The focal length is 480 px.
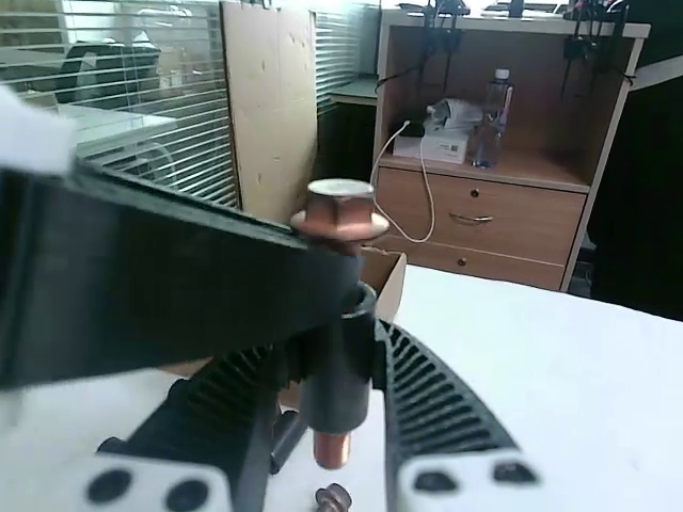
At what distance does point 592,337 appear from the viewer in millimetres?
441

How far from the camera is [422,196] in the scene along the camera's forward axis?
4.220 feet

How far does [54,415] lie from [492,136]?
3.969 feet

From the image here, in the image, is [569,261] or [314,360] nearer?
[314,360]

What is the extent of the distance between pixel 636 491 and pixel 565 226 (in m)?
1.008

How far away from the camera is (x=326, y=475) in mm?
290

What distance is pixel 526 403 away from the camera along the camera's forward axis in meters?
0.357

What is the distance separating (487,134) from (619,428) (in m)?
1.066

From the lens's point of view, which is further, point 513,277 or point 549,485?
point 513,277

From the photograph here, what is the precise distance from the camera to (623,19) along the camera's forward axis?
1.128m

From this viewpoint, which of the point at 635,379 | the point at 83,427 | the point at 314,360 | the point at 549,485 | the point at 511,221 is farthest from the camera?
the point at 511,221

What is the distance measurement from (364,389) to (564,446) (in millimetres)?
247

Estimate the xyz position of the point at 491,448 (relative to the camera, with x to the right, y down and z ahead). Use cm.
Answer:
(2.5, 3.4, 8.5)

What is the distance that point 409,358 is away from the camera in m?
0.113

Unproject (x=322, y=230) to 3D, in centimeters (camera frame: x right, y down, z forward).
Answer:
(-0.7, -0.6, 11.3)

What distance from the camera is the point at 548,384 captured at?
14.87 inches

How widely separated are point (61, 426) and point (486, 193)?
1.099 meters

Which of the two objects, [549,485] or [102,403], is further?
[102,403]

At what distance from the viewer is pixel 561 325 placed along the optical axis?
456mm

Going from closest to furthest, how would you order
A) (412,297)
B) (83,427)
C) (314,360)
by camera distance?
(314,360)
(83,427)
(412,297)

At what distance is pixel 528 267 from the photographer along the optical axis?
1.276 m

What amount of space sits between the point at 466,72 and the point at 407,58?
0.616 feet

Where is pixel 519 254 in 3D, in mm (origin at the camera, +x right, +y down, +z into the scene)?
(444, -5, 1269)
